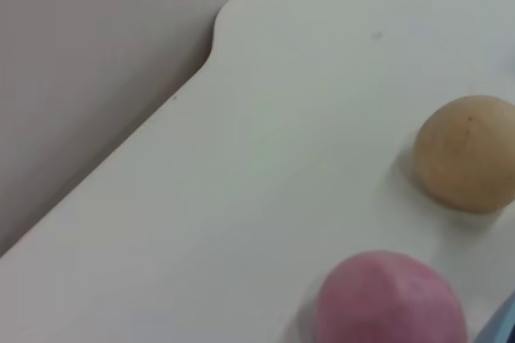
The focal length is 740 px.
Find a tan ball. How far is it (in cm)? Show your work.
Location: (480, 149)
Opposite edges: (441, 201), (513, 105)
Size in the image = √((513 − 441)² + (201 − 105)²) = 120 px
Physical size ≈ 6.0 cm
Distance from the camera = focal length × physical size ÷ size in the image = 740 × 6.0 ÷ 120 = 37.0 cm
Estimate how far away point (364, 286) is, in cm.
31.4
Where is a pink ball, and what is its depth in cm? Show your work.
Location: (391, 332)
Opposite edges: (315, 328), (465, 328)
Size in the image = 465 − 315 = 150 px
Physical size ≈ 6.3 cm
Distance from the camera = focal length × physical size ÷ size in the image = 740 × 6.3 ÷ 150 = 31.1 cm
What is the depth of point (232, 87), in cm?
44.9
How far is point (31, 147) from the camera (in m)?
0.394
